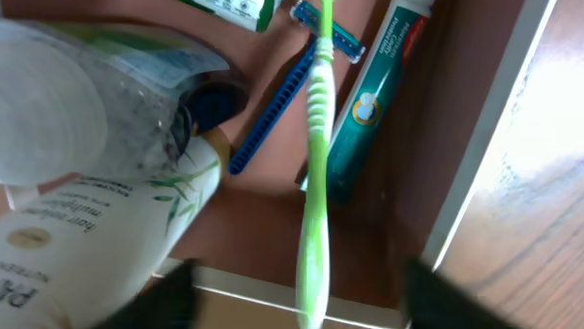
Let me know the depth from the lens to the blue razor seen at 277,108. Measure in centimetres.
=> 19 centimetres
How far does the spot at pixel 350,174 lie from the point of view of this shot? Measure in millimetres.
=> 195 millimetres
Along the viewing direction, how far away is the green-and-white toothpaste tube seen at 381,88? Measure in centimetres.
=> 17 centimetres
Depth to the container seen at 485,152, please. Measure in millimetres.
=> 102 millimetres
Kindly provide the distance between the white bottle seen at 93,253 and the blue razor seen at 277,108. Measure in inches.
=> 5 inches
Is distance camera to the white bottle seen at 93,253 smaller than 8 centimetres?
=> no
